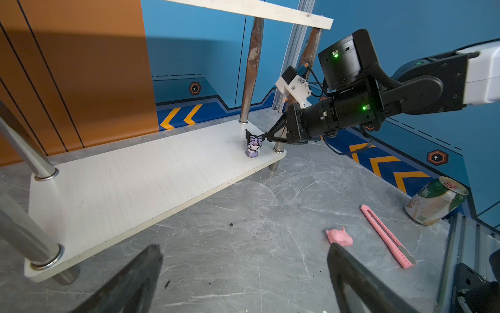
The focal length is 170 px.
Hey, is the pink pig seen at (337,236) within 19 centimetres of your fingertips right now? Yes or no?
no
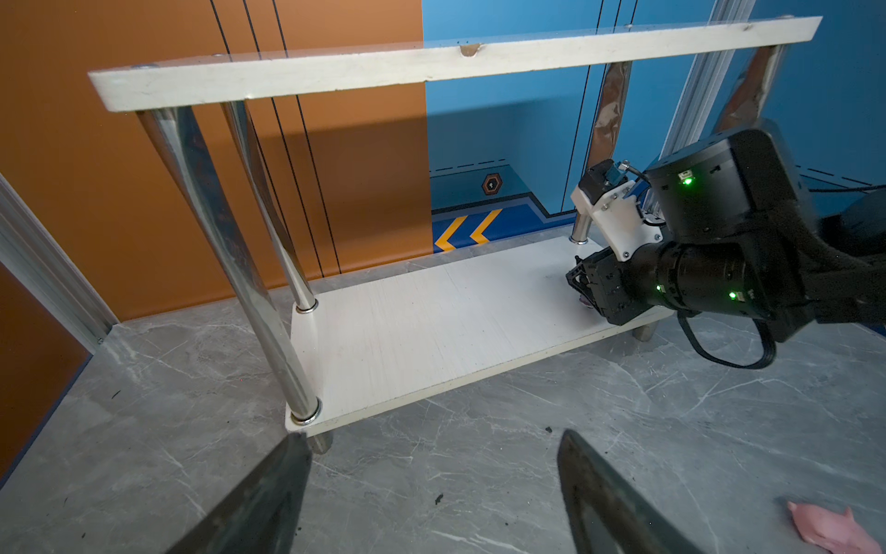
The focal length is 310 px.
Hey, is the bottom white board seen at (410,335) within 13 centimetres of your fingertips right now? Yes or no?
no
